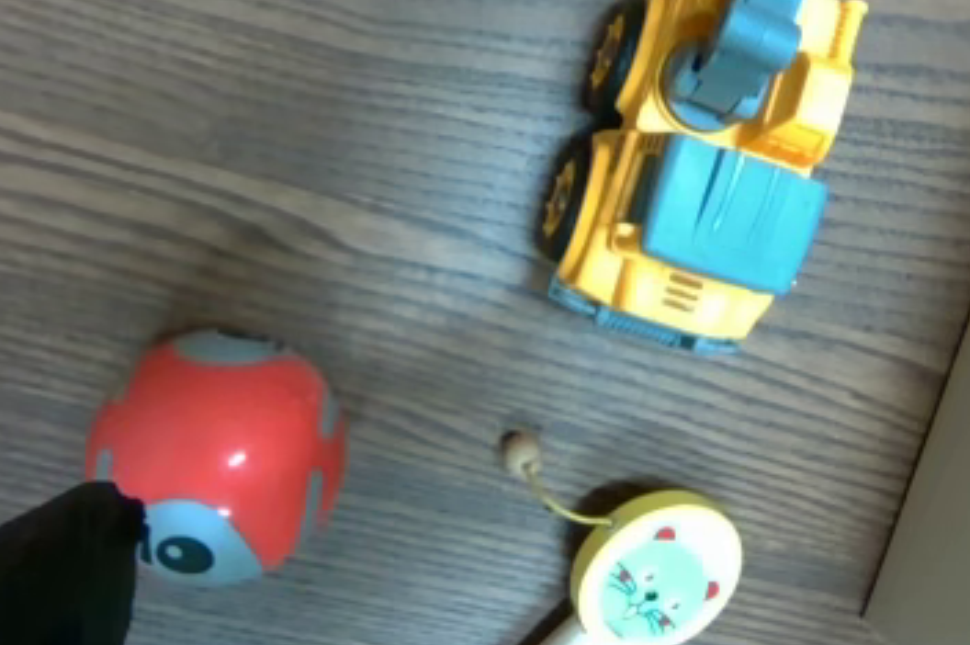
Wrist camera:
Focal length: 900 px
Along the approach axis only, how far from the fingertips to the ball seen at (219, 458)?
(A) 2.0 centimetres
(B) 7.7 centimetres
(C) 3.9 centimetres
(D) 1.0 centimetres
B
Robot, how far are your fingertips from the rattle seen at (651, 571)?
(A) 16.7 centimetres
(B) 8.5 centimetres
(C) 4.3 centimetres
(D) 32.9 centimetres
A
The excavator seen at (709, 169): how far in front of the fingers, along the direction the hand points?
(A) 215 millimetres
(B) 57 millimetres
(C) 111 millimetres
C
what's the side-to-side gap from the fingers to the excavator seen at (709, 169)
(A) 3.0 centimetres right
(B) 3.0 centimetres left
A
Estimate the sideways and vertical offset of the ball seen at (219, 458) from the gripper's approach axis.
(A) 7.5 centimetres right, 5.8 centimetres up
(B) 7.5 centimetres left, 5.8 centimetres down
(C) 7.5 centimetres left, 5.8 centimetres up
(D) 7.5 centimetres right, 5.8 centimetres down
B
